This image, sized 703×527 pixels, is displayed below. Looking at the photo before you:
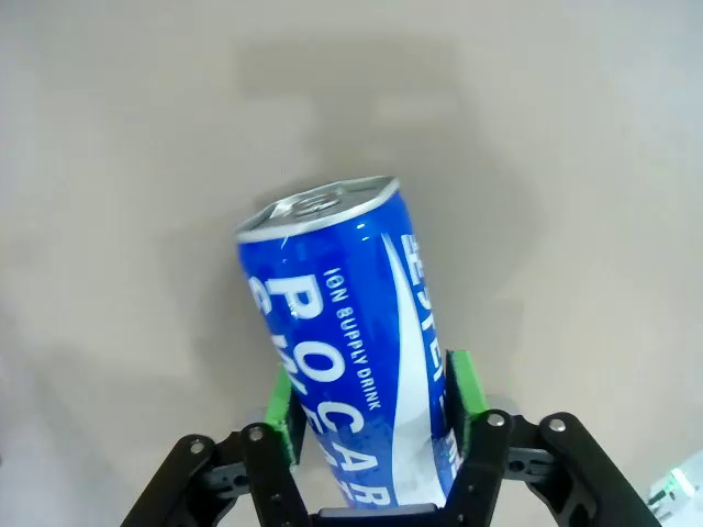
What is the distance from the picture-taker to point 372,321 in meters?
0.101

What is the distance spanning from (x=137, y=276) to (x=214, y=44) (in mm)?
93

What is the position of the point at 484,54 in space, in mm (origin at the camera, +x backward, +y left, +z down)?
(-127, -49, -80)

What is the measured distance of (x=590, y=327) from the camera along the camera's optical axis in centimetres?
17.4

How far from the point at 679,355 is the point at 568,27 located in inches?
8.26

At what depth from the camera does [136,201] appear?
0.437 ft

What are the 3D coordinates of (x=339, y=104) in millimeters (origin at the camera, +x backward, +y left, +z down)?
(-130, 5, -57)

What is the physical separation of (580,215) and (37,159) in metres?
0.231

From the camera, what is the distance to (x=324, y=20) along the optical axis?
0.119 metres

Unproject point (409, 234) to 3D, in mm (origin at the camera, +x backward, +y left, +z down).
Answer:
(-104, -15, -10)

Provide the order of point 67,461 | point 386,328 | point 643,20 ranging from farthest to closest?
point 67,461 → point 643,20 → point 386,328

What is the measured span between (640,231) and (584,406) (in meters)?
0.104

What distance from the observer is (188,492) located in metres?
0.086

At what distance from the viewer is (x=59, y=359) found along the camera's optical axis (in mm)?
151

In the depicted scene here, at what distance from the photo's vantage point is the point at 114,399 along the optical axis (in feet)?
0.528

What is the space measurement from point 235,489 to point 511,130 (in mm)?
156

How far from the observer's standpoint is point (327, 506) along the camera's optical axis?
19.6 cm

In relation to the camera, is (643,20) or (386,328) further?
(643,20)

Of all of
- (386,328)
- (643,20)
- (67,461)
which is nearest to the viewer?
(386,328)

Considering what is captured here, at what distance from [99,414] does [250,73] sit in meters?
0.174

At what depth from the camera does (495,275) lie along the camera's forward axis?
6.20 inches

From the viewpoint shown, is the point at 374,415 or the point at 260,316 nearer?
the point at 374,415

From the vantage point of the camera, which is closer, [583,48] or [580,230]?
[583,48]
